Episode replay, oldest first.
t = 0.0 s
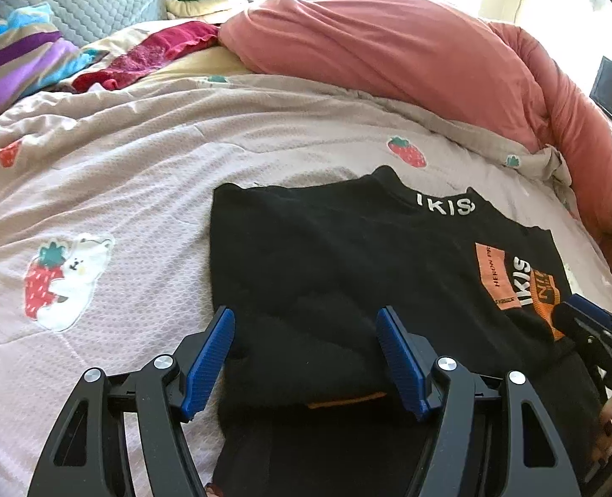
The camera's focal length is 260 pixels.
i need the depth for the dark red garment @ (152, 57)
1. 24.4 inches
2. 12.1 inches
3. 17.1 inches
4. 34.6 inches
3
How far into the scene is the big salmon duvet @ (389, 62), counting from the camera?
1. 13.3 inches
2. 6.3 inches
1
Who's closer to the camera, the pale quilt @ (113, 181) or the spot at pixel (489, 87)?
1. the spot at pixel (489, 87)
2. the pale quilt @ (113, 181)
2
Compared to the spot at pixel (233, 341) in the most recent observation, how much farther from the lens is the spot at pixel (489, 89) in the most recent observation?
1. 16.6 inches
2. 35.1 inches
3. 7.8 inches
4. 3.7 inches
3
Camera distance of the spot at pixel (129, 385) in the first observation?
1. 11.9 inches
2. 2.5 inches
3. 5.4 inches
2
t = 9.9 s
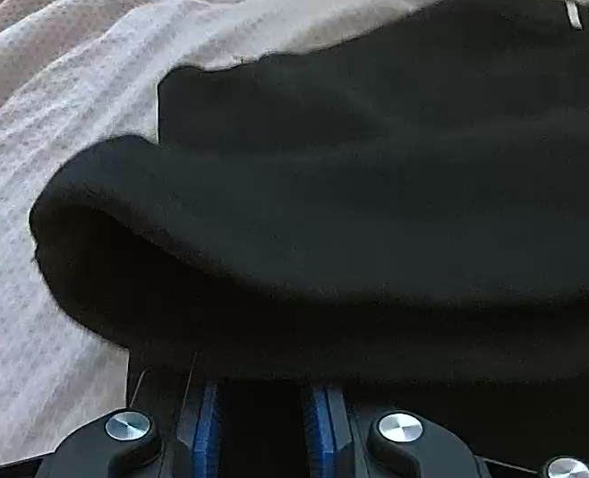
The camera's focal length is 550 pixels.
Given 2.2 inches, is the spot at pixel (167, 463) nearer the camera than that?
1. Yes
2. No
2
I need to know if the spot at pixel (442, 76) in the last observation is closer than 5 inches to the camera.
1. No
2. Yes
1
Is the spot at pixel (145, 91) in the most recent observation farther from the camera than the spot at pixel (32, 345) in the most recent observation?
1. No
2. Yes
2
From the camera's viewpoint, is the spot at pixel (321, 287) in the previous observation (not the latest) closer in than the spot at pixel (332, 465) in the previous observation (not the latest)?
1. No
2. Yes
1
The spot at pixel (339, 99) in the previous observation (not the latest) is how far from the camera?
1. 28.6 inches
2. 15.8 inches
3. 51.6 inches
2
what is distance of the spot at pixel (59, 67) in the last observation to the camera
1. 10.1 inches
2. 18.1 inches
1
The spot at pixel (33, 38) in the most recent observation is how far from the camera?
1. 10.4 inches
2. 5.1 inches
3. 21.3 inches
1
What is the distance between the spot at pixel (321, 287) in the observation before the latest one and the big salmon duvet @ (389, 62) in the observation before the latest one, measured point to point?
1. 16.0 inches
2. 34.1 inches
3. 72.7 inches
1
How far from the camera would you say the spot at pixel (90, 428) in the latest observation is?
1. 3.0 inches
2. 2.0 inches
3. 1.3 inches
1
